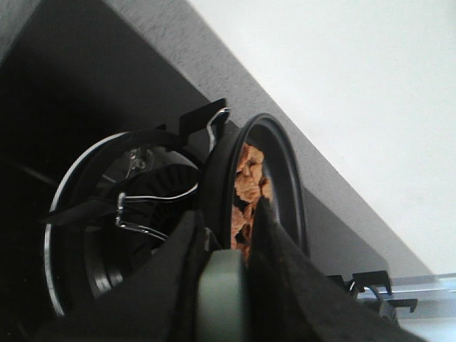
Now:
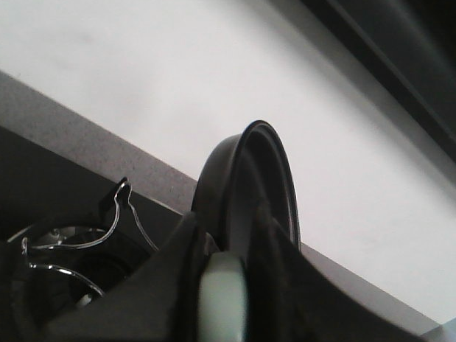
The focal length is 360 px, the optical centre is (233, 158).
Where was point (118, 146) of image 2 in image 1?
[196, 32]
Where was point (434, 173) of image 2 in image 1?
out of view
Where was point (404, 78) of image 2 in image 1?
out of view
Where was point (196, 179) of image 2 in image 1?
[268, 91]
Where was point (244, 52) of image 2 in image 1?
out of view
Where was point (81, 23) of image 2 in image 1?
out of view
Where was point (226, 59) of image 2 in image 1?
out of view
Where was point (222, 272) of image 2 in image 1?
moved
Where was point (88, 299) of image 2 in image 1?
hidden
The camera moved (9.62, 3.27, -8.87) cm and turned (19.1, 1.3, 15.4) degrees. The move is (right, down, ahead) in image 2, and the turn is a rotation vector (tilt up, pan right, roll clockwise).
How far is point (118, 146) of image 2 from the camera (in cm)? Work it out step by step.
In image 1: (196, 32)
Lens distortion: small
Corrected for the turn = (196, 32) rotated by (-19.1, -1.3, -15.4) degrees = (175, 170)
Shift in x = 175 − 118 = 57 px
Pixels from centre = 175 − 233 = -58 px
Depth = (focal length × move right − pixels from centre × move ahead) ÷ shift = (360 × 9.62 − (-58) × (-8.87)) ÷ 57 = (3463.2 − 514.46) ÷ 57 = 2948.74 ÷ 57 = 51.7 cm
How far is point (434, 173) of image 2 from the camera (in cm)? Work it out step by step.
In image 1: out of view, so can't triangulate
Estimated depth ≈ 65.0 cm
